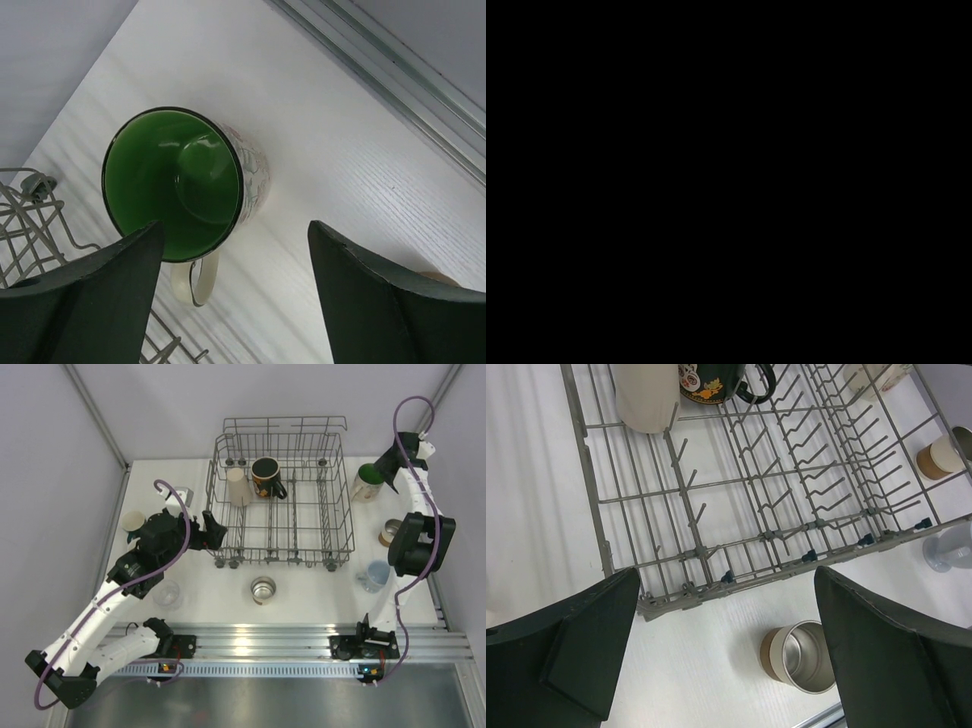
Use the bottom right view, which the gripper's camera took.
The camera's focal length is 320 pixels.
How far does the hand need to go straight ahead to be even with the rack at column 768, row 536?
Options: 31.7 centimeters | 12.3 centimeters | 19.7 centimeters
19.7 centimeters
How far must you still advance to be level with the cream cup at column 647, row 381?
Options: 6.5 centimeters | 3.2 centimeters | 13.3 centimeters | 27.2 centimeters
27.2 centimeters
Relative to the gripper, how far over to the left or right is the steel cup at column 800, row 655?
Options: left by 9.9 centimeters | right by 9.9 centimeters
right by 9.9 centimeters
